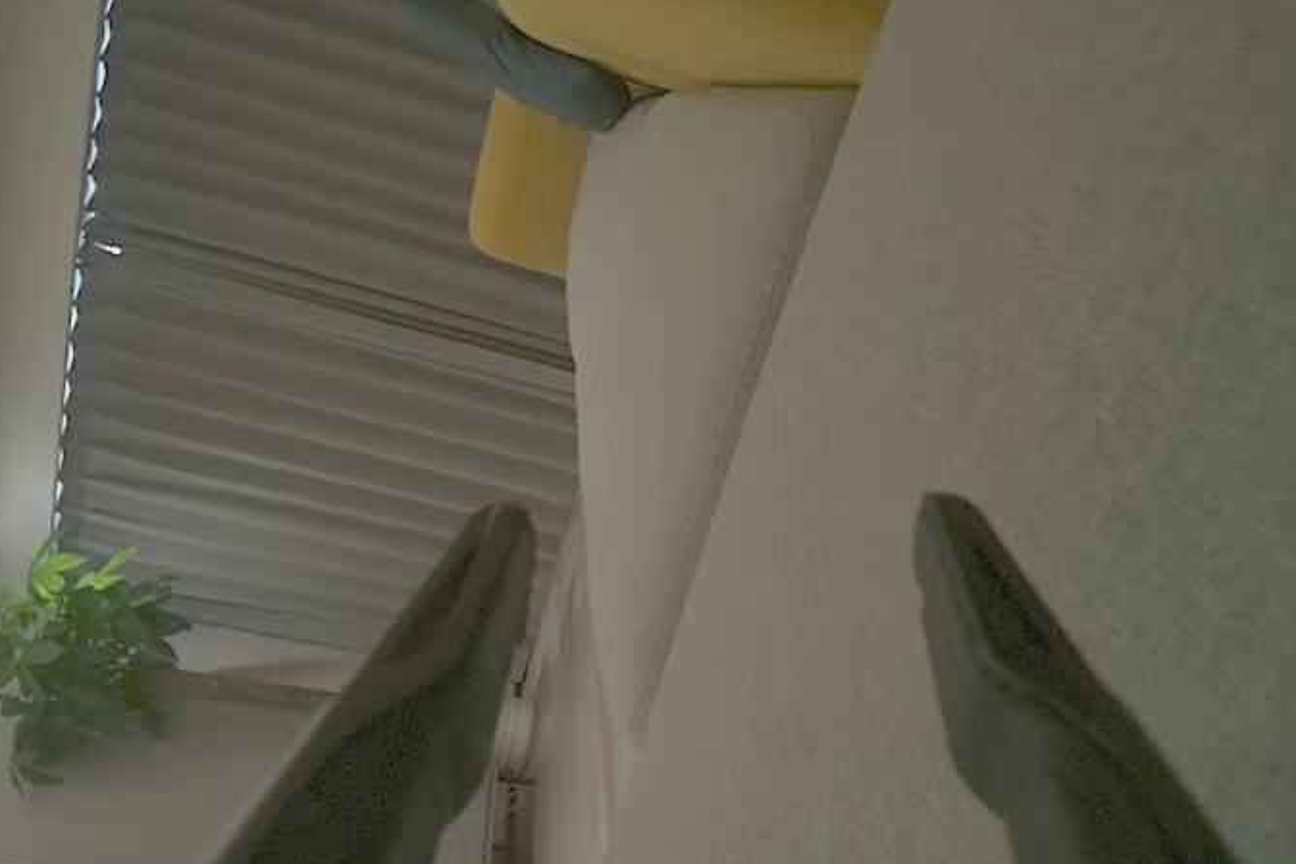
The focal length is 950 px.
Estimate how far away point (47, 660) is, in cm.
309.1
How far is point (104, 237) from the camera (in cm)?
358.4
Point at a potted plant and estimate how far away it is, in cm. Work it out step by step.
Position in the image: (66, 657)
Edges: (25, 586), (126, 736)
Apparent size = √((126 − 25)² + (736 − 586)²) = 181 px
Actual size ≈ 62.5 cm
Depth = focal length × actual size / apparent size = 950 × 62.5 / 181 = 328.0 cm
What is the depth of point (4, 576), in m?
3.920
